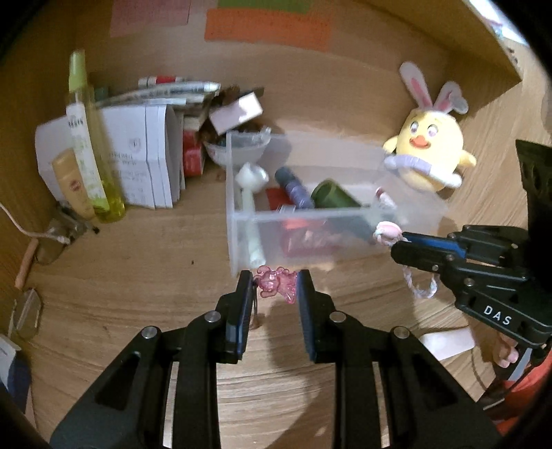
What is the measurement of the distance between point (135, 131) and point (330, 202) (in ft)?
0.763

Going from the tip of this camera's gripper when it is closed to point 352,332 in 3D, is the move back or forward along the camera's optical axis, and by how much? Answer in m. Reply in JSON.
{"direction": "back", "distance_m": 0.062}

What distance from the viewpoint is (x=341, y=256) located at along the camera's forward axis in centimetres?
21.6

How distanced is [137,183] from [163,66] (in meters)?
0.209

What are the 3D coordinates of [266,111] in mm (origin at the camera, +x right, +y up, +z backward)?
(-17, 199, -341)

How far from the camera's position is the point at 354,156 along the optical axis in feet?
1.006

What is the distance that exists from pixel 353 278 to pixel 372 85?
0.369m

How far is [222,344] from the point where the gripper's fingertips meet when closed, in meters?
0.066

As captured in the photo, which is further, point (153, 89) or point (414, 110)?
point (414, 110)

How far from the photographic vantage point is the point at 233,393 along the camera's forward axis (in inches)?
4.57

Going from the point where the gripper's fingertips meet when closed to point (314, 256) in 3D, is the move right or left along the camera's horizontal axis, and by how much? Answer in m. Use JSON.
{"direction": "right", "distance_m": 0.038}

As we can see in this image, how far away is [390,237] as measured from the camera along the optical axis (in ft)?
0.507

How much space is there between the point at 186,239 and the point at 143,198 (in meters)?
0.089

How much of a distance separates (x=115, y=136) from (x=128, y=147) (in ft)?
0.074

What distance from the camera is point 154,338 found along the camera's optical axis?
62 millimetres

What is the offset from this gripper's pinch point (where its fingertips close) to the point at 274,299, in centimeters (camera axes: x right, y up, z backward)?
(-0.1, -3.3, -5.1)

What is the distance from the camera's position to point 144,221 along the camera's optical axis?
228mm

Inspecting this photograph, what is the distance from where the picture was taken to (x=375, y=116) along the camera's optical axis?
376mm

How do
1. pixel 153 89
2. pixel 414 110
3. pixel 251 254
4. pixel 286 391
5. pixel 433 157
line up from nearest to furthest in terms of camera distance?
pixel 286 391
pixel 251 254
pixel 153 89
pixel 433 157
pixel 414 110

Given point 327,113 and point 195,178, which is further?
point 327,113

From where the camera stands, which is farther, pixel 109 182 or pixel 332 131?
pixel 332 131

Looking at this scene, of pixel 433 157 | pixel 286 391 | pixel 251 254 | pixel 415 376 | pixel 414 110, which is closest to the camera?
pixel 415 376

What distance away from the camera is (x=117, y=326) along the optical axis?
0.133 m

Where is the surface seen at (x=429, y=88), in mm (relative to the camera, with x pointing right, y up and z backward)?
(354, 311, -315)

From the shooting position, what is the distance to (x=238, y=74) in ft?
0.933

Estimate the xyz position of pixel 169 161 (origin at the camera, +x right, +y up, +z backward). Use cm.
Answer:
(-12.2, 7.1, -21.6)

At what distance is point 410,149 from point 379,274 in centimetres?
27.9
